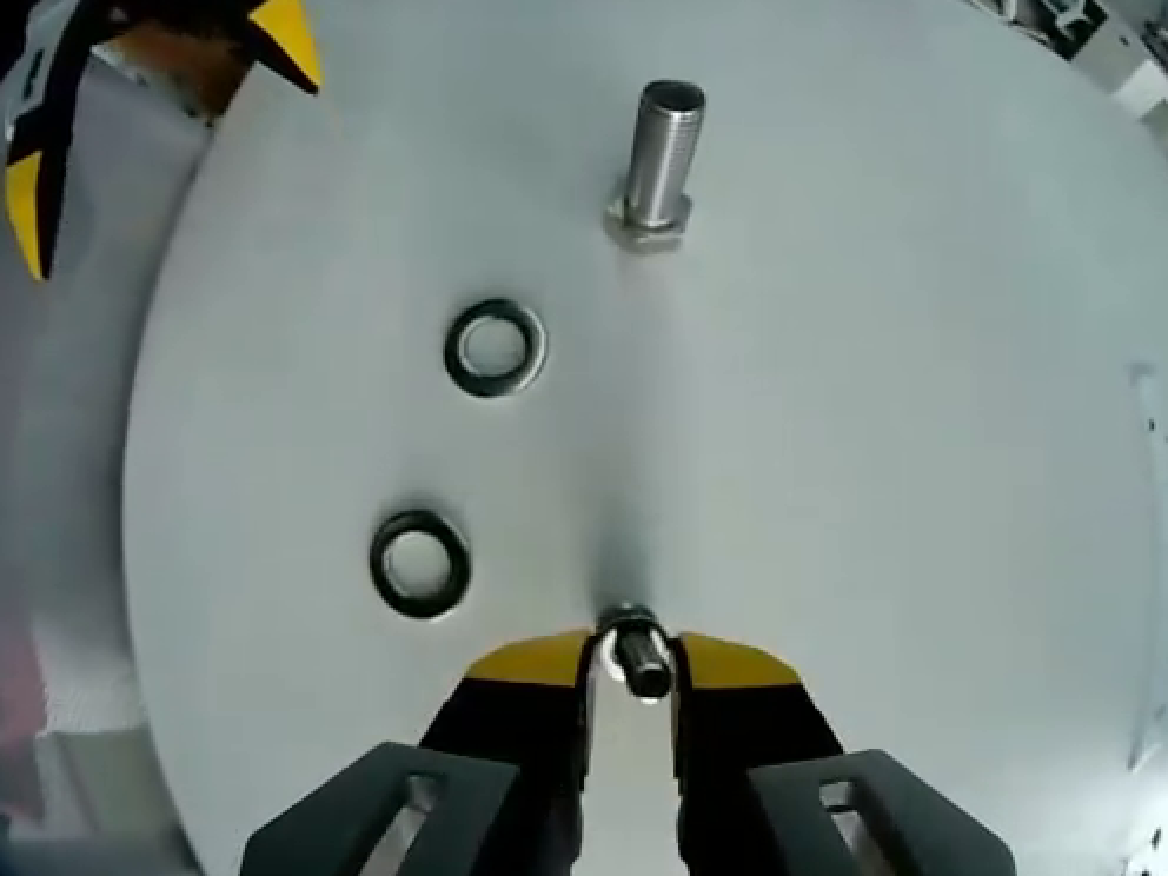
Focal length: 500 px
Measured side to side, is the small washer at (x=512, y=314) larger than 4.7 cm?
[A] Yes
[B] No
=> [B] No
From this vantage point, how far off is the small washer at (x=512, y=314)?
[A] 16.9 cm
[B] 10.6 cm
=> [A] 16.9 cm
